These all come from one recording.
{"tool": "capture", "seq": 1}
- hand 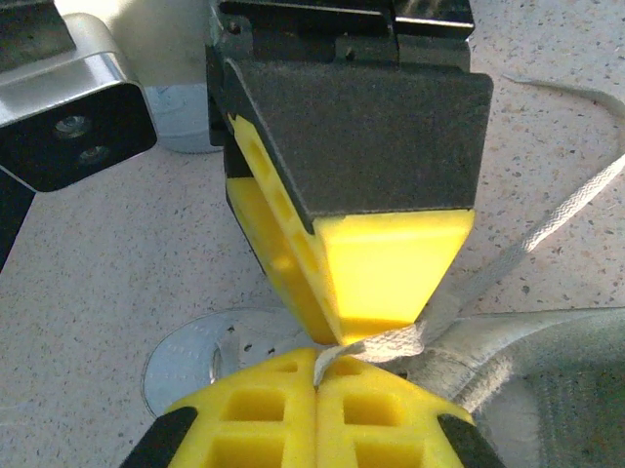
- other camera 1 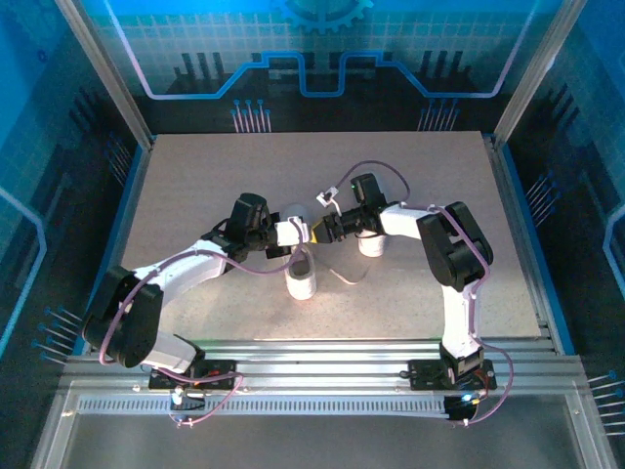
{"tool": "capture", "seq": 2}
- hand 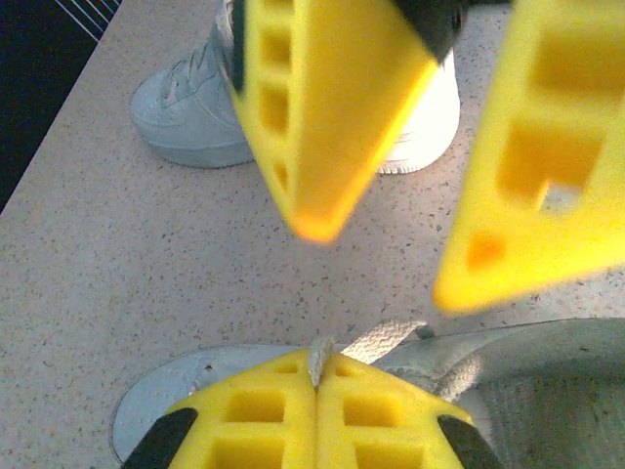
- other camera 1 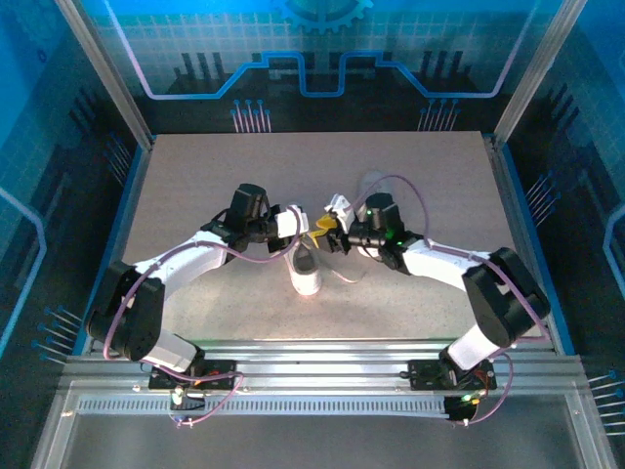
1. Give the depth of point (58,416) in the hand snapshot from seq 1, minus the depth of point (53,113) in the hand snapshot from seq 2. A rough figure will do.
-0.18 meters
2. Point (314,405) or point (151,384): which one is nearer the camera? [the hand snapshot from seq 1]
point (314,405)
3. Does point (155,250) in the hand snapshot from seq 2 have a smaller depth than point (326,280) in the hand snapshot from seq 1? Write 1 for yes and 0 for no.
0
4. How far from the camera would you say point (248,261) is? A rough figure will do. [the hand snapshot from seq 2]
0.28 meters
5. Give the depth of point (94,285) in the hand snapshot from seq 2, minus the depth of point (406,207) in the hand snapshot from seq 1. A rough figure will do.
0.25 meters
